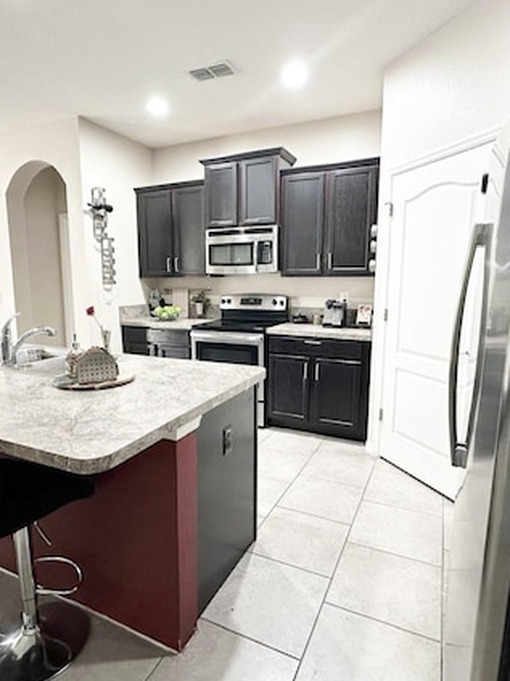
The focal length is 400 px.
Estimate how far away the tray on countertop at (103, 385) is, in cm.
171.8
